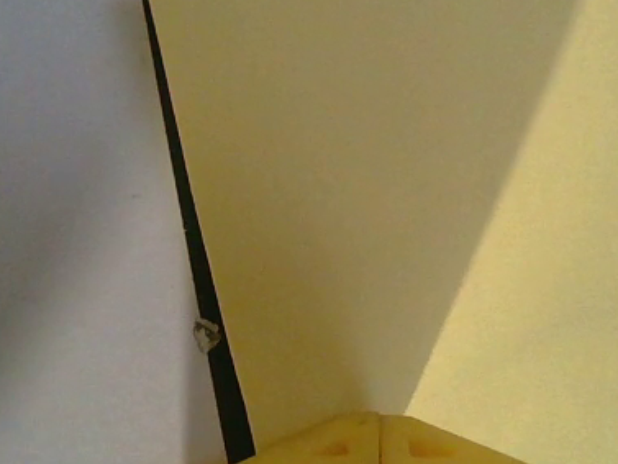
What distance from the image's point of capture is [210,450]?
8.3 cm

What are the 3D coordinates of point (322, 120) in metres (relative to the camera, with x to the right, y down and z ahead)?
(0.002, -0.015, 0.089)

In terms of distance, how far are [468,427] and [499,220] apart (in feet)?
0.117

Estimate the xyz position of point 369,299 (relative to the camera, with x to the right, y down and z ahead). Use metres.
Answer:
(0.009, 0.010, 0.095)

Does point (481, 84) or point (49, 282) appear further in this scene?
point (481, 84)

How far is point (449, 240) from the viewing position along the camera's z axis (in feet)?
0.340

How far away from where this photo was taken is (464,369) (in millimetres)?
107

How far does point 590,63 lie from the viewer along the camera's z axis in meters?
0.121

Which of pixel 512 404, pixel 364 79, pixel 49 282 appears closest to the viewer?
pixel 49 282

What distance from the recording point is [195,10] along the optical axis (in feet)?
0.259

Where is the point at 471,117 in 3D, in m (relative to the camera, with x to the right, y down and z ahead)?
(0.027, -0.019, 0.105)

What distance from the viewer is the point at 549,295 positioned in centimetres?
11.8

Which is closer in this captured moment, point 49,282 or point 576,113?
point 49,282

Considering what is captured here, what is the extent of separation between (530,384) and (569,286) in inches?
0.81

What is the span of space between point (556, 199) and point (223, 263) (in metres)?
0.068

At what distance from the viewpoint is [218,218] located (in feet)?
0.268

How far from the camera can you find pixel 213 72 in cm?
8.0

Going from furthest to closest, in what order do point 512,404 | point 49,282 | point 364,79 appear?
1. point 512,404
2. point 364,79
3. point 49,282

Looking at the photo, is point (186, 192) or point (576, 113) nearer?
point (186, 192)

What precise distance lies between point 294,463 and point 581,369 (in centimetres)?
7.4

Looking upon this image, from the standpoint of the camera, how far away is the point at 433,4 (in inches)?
3.89

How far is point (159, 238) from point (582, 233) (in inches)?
3.30
